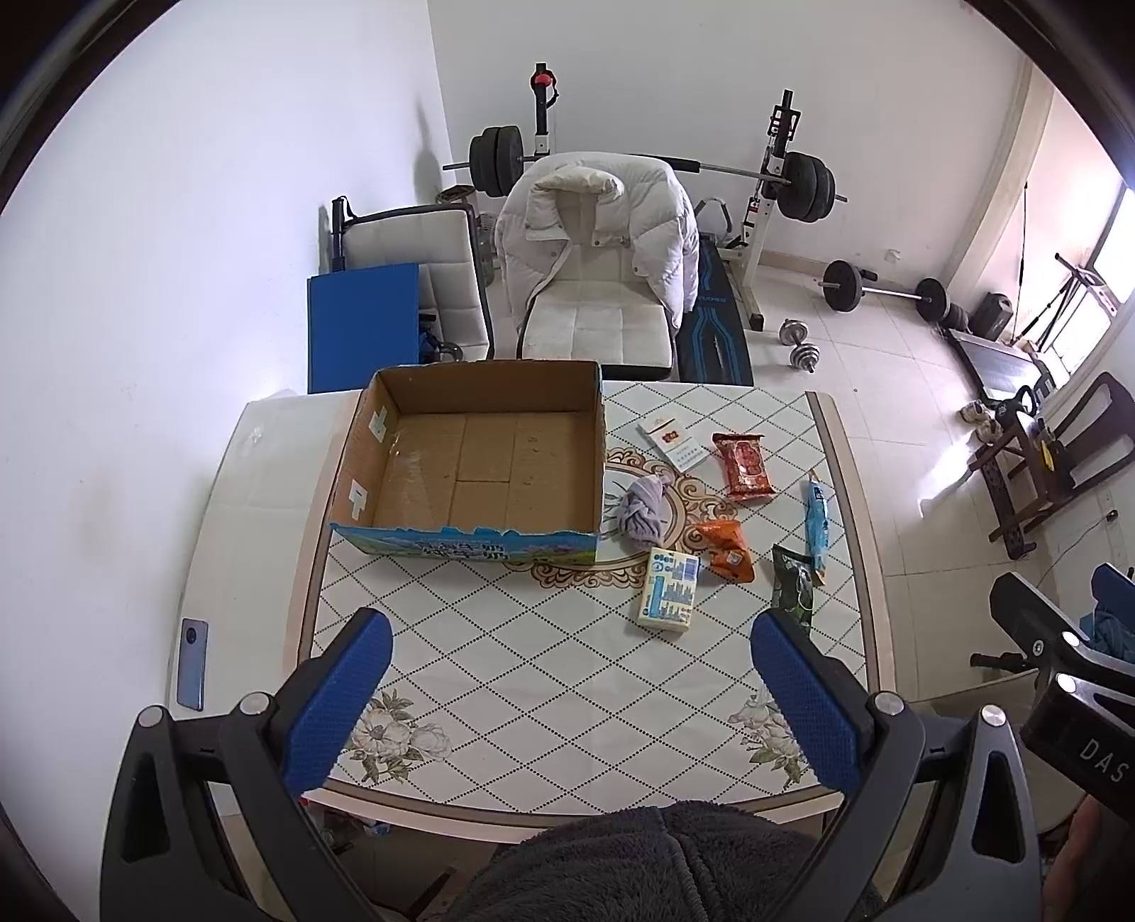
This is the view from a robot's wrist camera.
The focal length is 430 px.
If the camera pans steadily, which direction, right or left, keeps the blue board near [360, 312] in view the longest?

left

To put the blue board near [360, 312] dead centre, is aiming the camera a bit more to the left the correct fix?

yes

